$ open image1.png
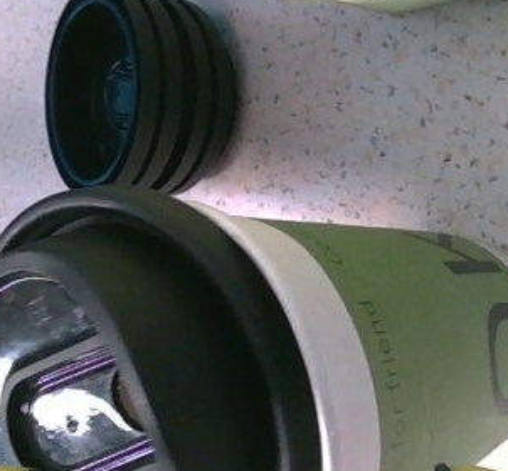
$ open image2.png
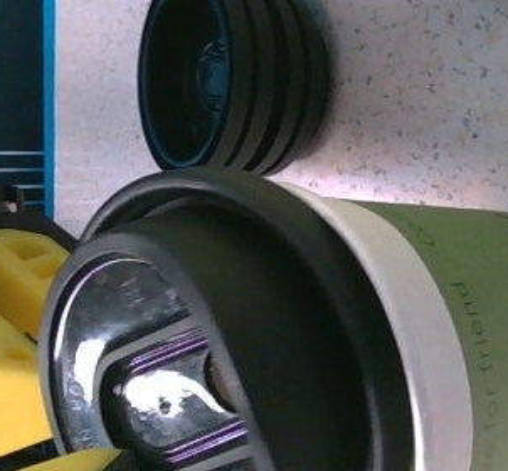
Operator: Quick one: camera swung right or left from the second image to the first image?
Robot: right
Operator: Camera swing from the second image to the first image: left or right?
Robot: right
